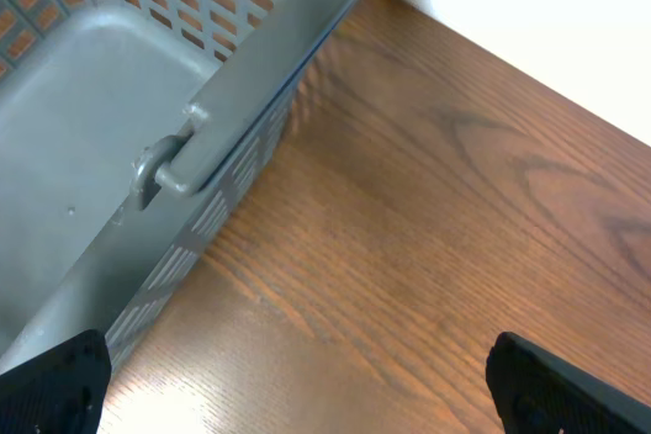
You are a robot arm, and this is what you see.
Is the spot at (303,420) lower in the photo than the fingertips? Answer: Yes
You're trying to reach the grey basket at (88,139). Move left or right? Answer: Left
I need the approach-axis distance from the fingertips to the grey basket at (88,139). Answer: 297 millimeters
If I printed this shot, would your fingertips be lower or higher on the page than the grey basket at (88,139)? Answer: Lower
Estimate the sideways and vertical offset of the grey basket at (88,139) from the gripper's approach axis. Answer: 196 millimeters to the left and 31 millimeters down
